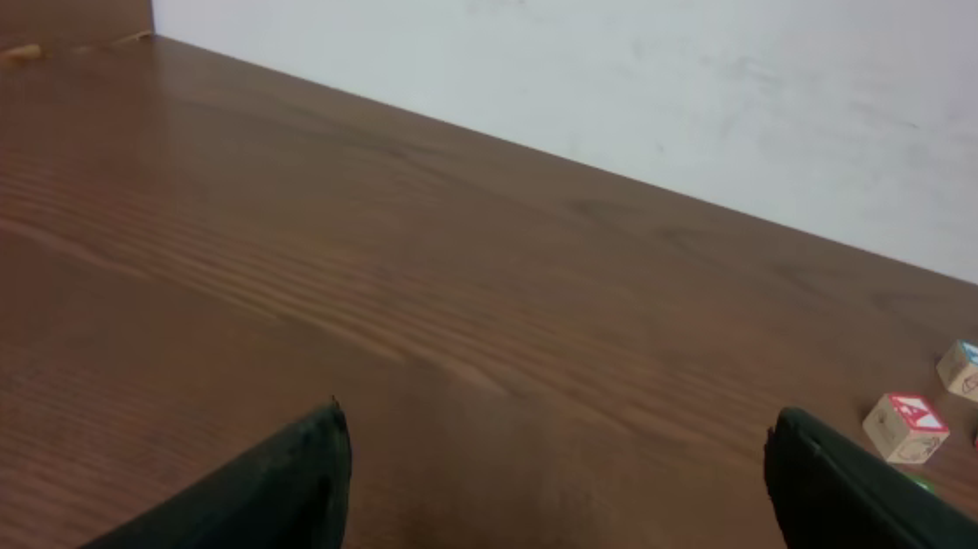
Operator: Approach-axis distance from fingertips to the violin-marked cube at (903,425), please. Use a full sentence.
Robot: Only counting the approach direction, the violin-marked cube at (903,425) is forward of the fingertip plane by 186 mm.
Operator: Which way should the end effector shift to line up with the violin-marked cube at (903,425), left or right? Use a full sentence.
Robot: To center on the violin-marked cube at (903,425), the arm must translate right.
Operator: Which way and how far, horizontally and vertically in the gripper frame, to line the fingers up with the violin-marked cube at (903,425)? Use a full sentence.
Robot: Aligning the claw with the violin-marked cube at (903,425) in the tool frame takes 208 mm to the right and 181 mm down.
